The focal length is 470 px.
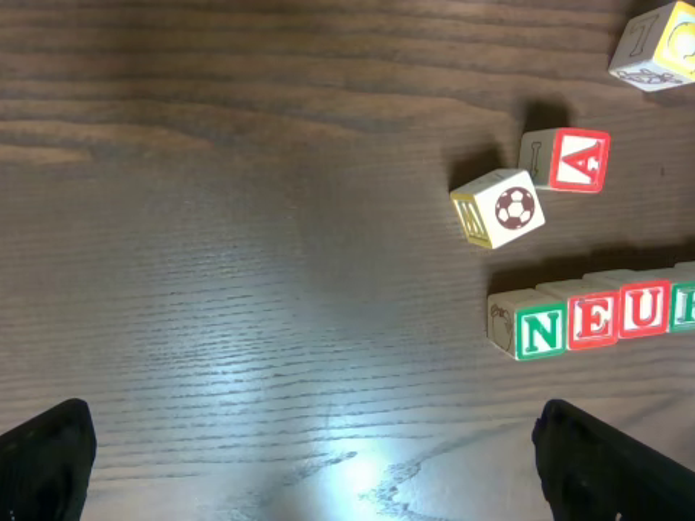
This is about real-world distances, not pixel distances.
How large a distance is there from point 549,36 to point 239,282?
21.2cm

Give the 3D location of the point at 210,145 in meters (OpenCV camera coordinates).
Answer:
(-0.070, -0.058, 0.233)

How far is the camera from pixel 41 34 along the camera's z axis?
209mm

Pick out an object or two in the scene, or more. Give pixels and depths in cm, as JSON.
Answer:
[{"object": "soccer-ball cube", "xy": [498, 210], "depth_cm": 23.7}]

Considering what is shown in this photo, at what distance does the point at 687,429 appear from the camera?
32.4cm

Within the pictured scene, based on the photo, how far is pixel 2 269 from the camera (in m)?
0.223

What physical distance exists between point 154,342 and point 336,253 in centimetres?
10.9

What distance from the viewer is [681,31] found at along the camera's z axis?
9.49 inches

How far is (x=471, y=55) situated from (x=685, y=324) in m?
0.187

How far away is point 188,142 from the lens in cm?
23.1

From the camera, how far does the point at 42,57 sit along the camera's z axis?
0.692 ft

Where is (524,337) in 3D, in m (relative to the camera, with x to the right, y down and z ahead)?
(0.091, 0.040, 0.251)

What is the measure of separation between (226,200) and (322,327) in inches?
3.41

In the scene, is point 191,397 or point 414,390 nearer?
point 191,397

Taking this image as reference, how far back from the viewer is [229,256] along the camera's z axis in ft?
0.803

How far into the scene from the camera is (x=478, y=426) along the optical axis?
0.292 m

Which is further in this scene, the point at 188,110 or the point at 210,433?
the point at 210,433

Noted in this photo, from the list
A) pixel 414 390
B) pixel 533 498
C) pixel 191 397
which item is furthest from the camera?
pixel 533 498
